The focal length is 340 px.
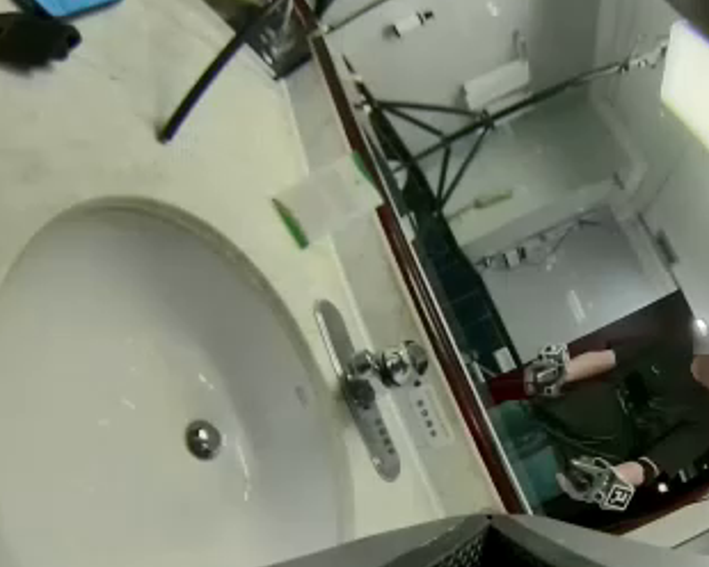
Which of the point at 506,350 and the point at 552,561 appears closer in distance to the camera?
the point at 552,561

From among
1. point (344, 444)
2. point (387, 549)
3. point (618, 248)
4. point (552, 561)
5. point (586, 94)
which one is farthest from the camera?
point (618, 248)

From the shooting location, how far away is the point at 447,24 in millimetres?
1292

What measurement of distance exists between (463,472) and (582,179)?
1.97 metres

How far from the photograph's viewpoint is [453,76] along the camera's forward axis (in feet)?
5.12

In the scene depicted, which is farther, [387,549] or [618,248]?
[618,248]

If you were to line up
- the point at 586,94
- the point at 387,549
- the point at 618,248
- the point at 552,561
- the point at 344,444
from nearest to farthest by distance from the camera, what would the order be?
the point at 552,561, the point at 387,549, the point at 344,444, the point at 586,94, the point at 618,248

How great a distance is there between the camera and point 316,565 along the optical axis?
7.0 centimetres

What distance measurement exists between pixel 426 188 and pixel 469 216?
1.116ft

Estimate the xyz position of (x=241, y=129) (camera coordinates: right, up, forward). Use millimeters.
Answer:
(-192, 249, 578)

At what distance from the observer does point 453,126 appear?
1872mm

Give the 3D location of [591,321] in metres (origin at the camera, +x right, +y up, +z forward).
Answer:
(1.690, -0.239, 2.084)

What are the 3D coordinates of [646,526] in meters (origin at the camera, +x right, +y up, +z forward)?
(0.848, -0.763, 0.633)

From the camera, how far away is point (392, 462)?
44.6 cm

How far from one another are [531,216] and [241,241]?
6.265ft

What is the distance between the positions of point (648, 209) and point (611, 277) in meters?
0.59

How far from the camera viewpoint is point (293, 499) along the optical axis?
38.1 cm

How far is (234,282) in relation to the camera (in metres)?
0.45

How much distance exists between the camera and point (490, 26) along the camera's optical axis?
1.32 m

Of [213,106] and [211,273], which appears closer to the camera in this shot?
[211,273]

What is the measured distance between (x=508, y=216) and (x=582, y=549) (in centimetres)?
210.4

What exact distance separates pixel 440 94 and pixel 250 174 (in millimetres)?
1478

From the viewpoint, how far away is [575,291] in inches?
85.60
